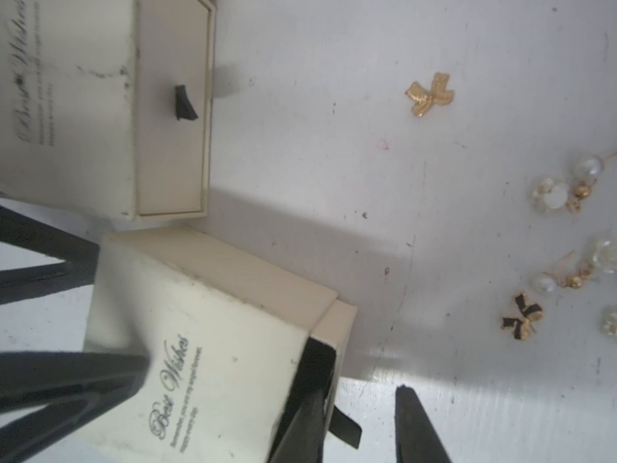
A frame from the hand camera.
[request] For this image, determine the depth of the drawer near (x=345, y=318). (in m)
[reply] 0.105 m.
[request] What's the distance from my viewpoint to the cream drawer-style jewelry box near (x=198, y=349)? (in m)
[reply] 0.097 m.
[request] The spot at pixel (x=468, y=359) is how far from the camera? (in m)
[reply] 0.110 m.
